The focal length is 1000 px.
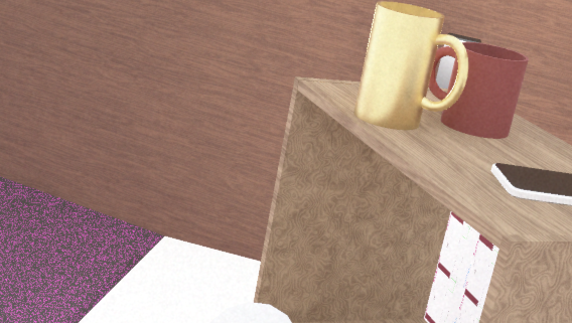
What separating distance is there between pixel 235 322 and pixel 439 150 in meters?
0.326

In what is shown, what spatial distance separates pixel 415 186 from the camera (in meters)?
1.196

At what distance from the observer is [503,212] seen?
791 millimetres

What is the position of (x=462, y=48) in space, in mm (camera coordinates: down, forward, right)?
(-107, 945, 167)

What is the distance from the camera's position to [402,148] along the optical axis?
91.1cm

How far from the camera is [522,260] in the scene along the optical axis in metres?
0.744

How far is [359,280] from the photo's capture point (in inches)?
47.86

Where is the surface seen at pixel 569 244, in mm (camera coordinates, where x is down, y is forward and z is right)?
(63, 756, 215)

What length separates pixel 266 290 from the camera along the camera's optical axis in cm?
117.0

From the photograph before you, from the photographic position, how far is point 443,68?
255.0cm

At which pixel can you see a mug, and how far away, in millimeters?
(404, 66), 948 millimeters

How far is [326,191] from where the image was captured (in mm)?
1152

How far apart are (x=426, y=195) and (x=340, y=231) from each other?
0.116 metres
